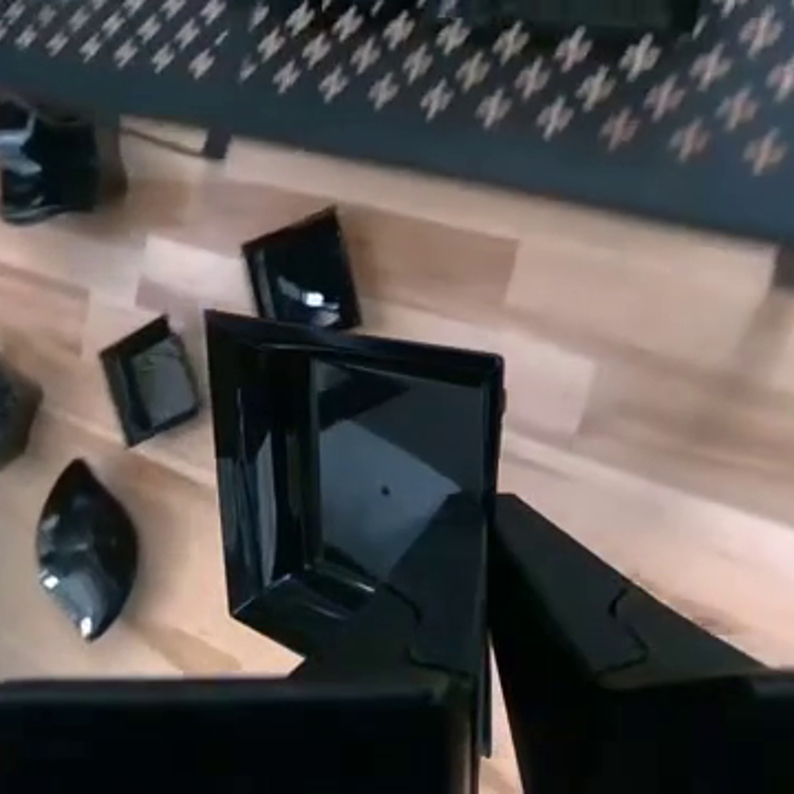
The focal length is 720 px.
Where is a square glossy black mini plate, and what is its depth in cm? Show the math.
Position in the image: (142, 362)
Edges: (134, 334), (166, 428)
Span in pixels = √((166 - 134)² + (428 - 334)²) = 99 px
True span ≈ 5.9 cm
Distance from the camera = focal length · true span / span in pixels = 720 · 5.9 / 99 = 42.9 cm
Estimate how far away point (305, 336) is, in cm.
12.3
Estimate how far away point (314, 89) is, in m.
0.198
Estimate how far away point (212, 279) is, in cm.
41.0
